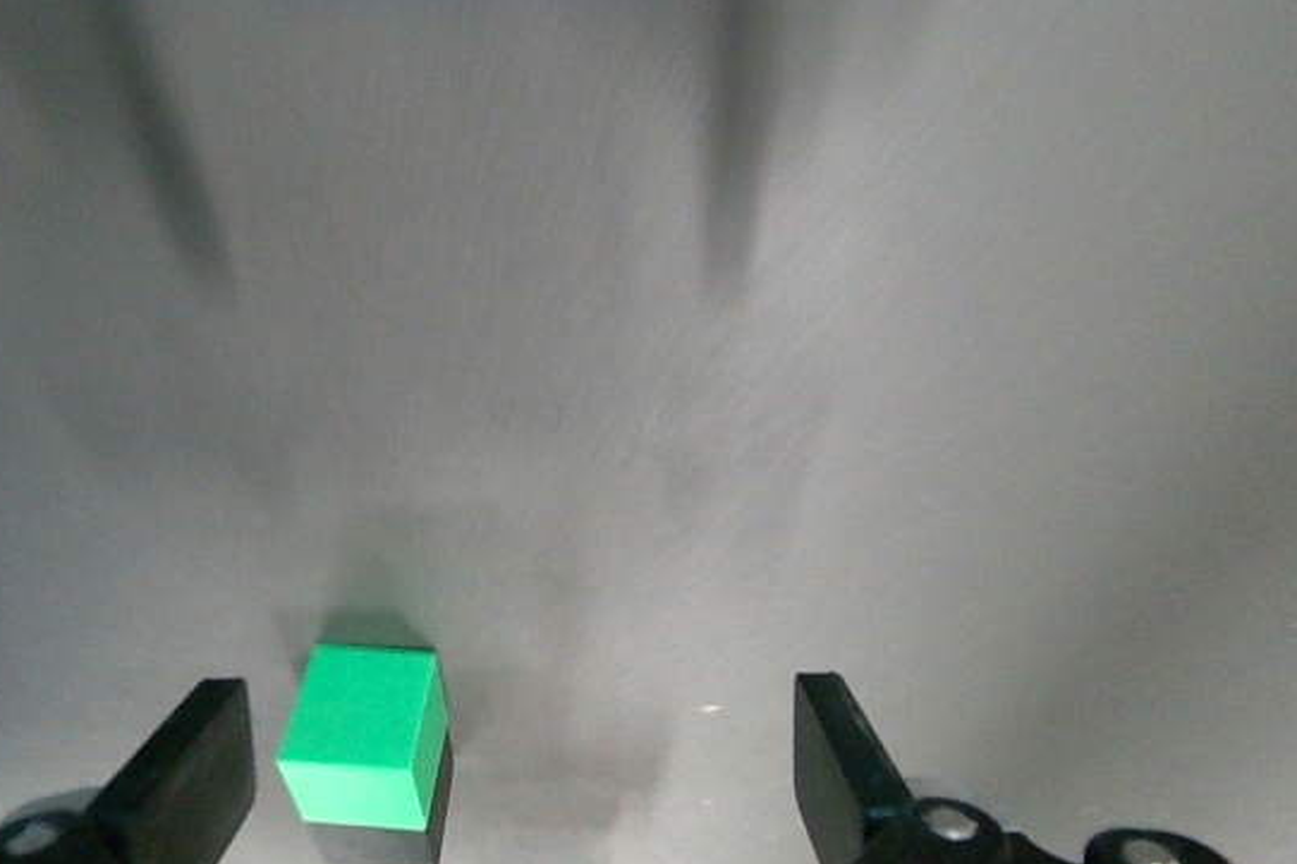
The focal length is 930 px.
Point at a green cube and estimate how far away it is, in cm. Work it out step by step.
Location: (362, 752)
Edge pixels: (355, 824), (371, 647)
Span in pixels = sqrt((371 - 355)**2 + (824 - 647)**2) = 178 px
Physical span ~ 4.6 cm
Depth = focal length * physical span / span in pixels = 930 * 4.6 / 178 = 24.0 cm
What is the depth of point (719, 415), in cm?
18.7
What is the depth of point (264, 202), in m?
0.157
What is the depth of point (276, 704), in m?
0.276
